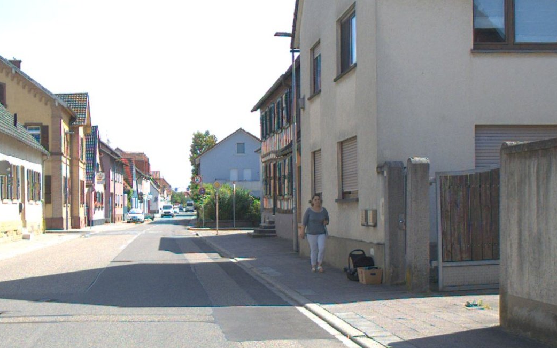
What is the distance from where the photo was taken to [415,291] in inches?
554

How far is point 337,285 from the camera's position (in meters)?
16.0

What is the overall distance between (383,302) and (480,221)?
2.47 metres

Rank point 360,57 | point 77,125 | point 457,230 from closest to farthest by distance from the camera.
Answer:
1. point 457,230
2. point 360,57
3. point 77,125

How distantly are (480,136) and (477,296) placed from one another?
433 cm

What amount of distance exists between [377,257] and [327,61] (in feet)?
20.9

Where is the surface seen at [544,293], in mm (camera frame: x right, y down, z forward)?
(2802, 1209, 9315)

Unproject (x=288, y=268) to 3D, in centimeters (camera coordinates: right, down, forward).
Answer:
(24, 212, 2043)

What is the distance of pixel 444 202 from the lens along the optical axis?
46.6 feet

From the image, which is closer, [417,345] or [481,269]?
[417,345]

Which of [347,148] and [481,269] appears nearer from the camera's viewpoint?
[481,269]

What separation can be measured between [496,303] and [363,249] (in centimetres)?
537

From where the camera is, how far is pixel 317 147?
73.6ft

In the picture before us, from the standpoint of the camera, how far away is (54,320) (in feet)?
37.7

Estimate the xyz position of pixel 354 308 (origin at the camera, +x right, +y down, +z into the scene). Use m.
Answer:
(1.09, 1.84, 12.45)

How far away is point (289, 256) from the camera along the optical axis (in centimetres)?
2442

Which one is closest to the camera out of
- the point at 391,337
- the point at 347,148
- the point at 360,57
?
the point at 391,337

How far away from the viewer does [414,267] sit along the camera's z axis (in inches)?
555

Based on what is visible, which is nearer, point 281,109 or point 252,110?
point 281,109

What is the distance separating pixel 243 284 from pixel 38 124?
4458cm

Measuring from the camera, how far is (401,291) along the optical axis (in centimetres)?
1435

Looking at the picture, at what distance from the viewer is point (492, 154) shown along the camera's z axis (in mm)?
16806

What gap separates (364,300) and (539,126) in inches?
227
